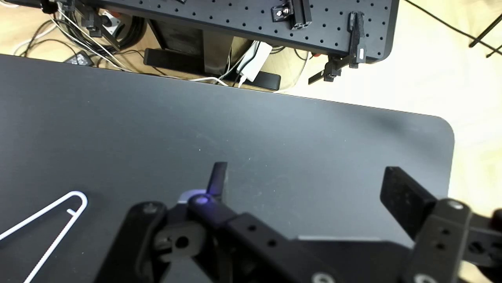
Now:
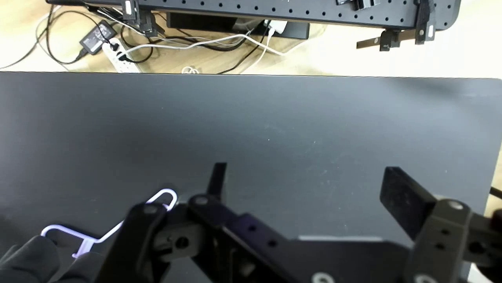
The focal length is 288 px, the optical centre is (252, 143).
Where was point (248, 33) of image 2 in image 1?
[221, 78]
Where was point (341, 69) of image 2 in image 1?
hidden
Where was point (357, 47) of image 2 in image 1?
[309, 82]
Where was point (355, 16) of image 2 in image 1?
[291, 35]
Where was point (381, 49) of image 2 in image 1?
[325, 79]
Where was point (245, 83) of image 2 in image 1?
[179, 87]
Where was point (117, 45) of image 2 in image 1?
hidden
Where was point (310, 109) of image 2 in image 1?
[246, 123]
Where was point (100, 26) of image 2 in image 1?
[78, 55]
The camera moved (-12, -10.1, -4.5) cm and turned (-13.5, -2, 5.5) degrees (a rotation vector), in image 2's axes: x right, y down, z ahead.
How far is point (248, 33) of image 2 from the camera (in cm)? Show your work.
Same point in image 1: (221, 78)
Lens distortion: small
Corrected for the turn = (221, 78) rotated by (13.5, 2, -5.5) degrees = (219, 5)
Parallax in x = 219 - 248 = -29 px
Pixels from centre = 219 - 252 = -33 px
Depth = (focal length * move right - pixels from centre * move ahead) / parallax = (288 * (-12) - (-33) * (-4.5)) / (-29) = (-3456 - 148.5) / (-29) = -3604.5 / (-29) = 124.3 cm
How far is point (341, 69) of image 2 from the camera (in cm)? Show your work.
Same point in image 1: hidden, so can't triangulate
Estimated depth: about 137.5 cm
